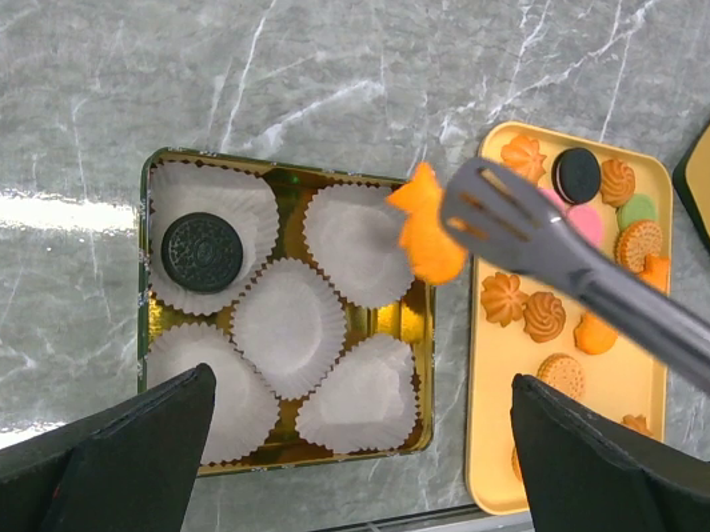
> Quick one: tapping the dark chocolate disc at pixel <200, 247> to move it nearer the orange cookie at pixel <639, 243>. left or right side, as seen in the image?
left
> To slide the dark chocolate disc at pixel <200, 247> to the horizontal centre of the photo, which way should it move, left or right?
right
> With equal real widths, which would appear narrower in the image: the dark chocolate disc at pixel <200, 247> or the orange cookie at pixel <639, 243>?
the orange cookie
